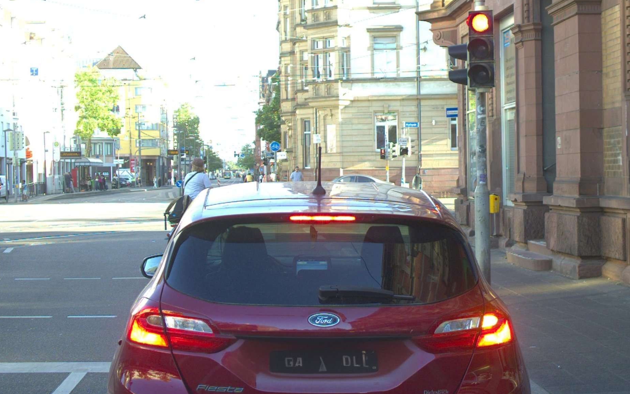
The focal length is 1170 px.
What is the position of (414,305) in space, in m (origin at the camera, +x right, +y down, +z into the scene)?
(0.36, 0.39, 4.27)

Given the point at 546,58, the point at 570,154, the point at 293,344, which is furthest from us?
the point at 546,58

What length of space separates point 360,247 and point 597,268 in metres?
10.6

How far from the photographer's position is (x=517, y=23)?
761 inches

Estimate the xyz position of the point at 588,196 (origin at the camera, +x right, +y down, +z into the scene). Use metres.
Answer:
(3.40, -0.01, 14.53)

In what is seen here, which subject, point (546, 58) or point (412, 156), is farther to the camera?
point (412, 156)

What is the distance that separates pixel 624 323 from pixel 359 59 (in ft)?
173

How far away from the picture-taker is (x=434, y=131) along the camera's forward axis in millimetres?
62410

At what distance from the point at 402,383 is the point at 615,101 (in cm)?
1093

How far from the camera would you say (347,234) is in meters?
4.55

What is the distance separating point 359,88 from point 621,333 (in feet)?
174

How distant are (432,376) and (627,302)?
28.6 ft

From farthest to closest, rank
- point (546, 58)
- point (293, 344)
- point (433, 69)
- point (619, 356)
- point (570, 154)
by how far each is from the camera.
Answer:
point (433, 69), point (546, 58), point (570, 154), point (619, 356), point (293, 344)

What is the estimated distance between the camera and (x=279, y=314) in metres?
4.23

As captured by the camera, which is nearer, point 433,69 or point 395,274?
point 395,274

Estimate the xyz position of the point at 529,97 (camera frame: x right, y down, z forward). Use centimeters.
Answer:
(327, -150, 1776)

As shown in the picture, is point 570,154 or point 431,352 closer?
point 431,352

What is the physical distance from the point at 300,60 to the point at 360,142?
16662 mm

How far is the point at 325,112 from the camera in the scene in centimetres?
6806

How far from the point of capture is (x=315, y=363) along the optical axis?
4167mm

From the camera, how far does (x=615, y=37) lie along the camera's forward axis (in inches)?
568

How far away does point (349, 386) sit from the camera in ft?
14.0

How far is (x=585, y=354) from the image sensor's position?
9.26 meters
